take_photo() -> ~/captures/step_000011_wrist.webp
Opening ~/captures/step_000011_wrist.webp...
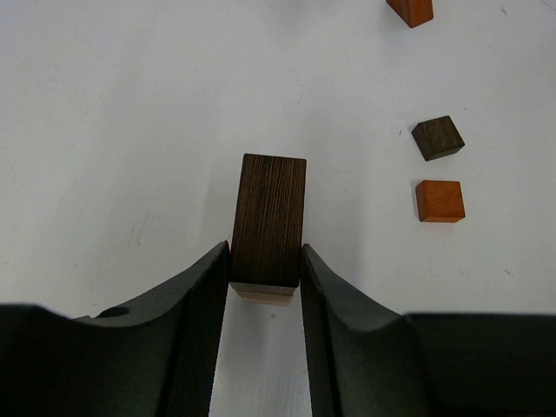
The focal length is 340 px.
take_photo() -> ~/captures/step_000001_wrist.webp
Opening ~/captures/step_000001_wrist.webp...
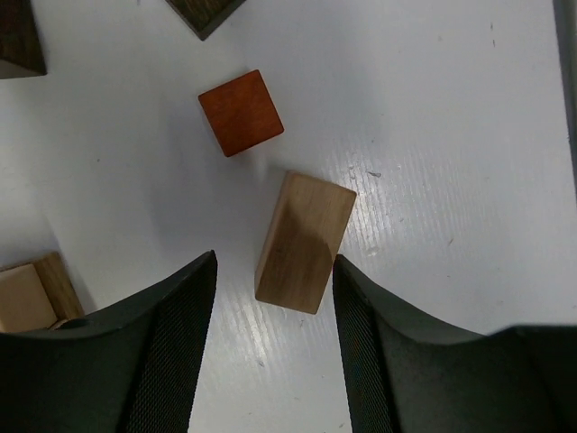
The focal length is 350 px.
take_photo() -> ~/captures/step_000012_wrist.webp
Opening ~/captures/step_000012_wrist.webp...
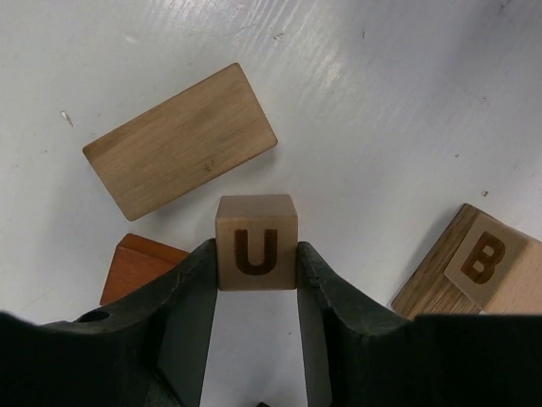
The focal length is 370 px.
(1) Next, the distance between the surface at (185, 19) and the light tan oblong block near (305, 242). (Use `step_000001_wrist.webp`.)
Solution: roughly 10.9 centimetres
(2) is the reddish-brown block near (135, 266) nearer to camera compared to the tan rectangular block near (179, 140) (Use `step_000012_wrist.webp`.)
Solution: nope
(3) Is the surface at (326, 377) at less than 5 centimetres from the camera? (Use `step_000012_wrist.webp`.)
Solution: nope
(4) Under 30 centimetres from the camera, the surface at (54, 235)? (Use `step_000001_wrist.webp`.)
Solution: yep
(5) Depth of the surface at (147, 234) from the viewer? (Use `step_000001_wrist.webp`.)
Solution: Looks like 17.6 centimetres.
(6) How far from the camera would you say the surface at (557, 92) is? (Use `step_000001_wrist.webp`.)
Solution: Its depth is about 18.4 centimetres.
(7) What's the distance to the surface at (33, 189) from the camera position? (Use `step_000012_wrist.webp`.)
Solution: It's roughly 15.5 centimetres from the lens.
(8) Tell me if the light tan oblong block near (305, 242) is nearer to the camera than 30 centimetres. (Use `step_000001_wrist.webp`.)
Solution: yep
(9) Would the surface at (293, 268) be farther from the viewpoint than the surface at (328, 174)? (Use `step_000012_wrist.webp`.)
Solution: nope
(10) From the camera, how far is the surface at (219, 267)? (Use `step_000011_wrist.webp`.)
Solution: It's roughly 12.6 centimetres from the lens.
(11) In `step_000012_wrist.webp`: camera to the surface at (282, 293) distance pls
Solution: 17.4 centimetres, roughly.
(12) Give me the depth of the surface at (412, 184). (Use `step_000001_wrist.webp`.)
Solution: The surface at (412, 184) sits about 18.5 centimetres away.
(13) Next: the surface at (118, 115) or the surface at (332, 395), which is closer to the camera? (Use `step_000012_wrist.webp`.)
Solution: The surface at (332, 395) is closest.
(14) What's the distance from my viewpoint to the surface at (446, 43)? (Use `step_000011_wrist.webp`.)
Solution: Approximately 32.6 centimetres.
